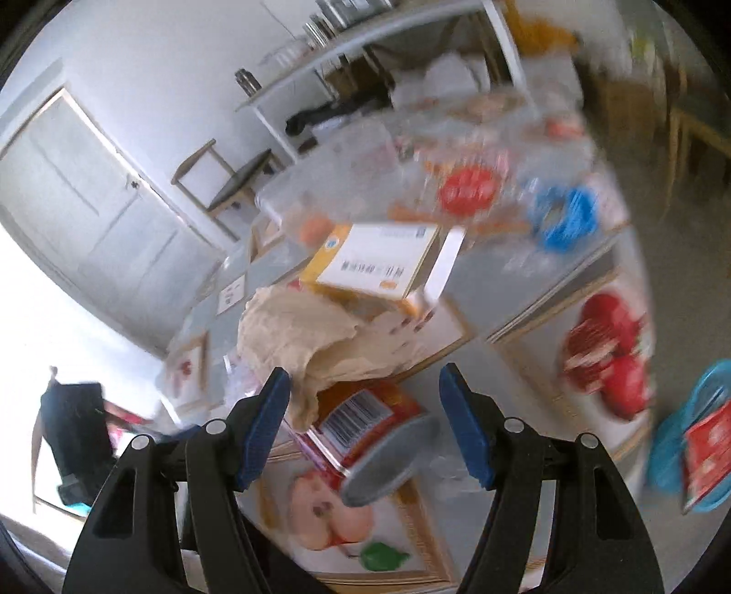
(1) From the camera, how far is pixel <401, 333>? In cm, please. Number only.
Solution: 20.5
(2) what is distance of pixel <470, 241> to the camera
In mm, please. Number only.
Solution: 220
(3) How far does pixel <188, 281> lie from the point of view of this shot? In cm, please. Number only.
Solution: 166.0
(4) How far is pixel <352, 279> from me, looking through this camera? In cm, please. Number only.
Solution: 21.6
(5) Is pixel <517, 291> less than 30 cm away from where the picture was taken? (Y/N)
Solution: Y
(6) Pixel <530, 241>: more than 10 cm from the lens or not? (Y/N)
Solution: Y
